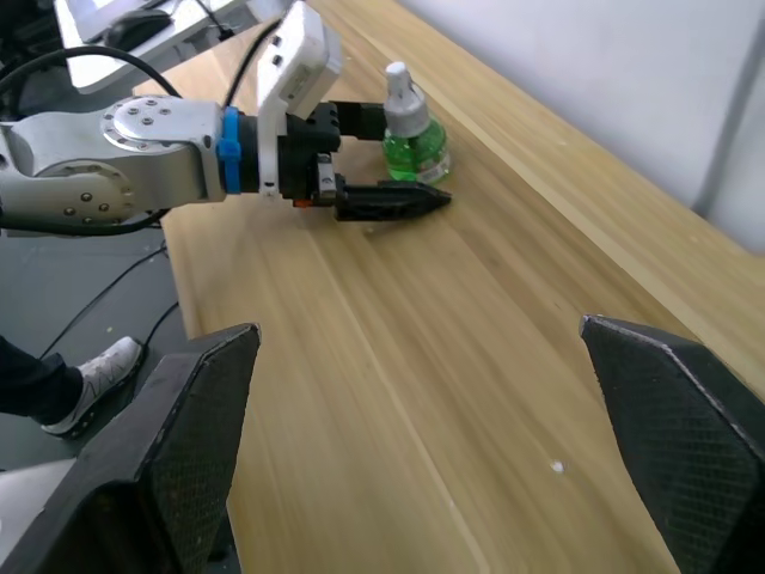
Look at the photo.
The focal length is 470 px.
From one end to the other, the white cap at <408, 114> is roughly 5 cm.
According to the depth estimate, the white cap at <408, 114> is 30 cm from the camera.
